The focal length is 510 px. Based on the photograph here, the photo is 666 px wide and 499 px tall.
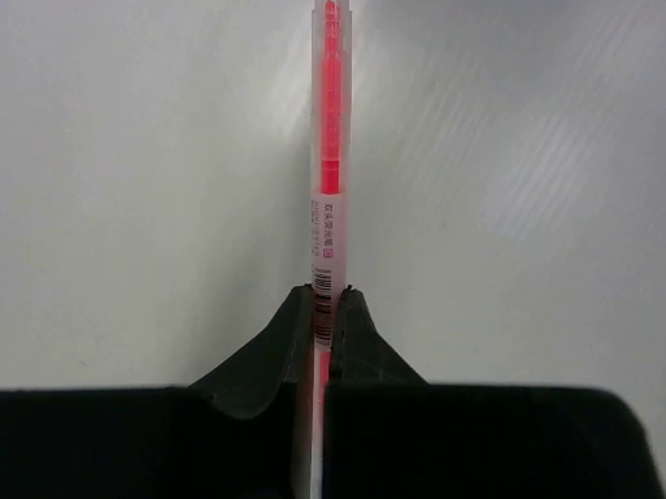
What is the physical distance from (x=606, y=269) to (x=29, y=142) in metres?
0.234

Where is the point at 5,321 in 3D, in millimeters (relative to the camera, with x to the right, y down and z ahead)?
(-131, 29, 207)

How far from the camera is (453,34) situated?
0.614ft

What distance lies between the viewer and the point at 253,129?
0.193m

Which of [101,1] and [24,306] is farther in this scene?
[24,306]

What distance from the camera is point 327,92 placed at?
5.00 inches

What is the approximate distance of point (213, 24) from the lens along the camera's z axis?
18.5cm

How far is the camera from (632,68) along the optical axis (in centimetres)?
19.1

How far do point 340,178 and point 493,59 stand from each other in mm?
98

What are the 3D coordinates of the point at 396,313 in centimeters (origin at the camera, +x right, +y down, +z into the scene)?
(2.6, 2.6, 21.0)

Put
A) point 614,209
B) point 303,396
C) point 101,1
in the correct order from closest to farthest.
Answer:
point 303,396 → point 101,1 → point 614,209

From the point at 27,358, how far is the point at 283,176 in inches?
5.08

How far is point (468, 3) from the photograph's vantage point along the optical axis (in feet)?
0.606

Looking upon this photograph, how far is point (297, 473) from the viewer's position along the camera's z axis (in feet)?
0.300

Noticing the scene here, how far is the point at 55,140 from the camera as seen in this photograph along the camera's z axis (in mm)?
193

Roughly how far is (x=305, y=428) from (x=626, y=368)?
177mm

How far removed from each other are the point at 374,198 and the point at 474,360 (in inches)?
3.23

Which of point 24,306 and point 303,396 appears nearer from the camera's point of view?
point 303,396

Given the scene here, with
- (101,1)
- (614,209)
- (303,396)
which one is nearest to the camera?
(303,396)

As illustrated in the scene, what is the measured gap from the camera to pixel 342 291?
0.141m

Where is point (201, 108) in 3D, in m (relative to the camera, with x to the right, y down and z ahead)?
(-0.049, -0.053, 0.191)

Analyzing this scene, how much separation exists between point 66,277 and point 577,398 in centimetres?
21.0

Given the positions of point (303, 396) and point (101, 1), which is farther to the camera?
point (101, 1)
